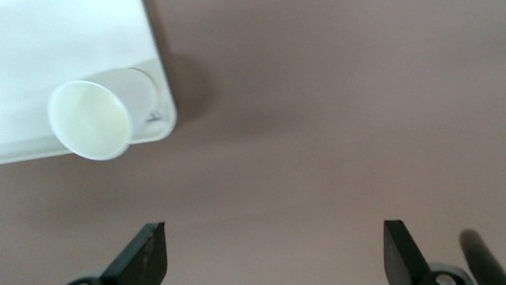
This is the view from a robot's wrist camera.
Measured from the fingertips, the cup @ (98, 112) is 24.5 cm away.
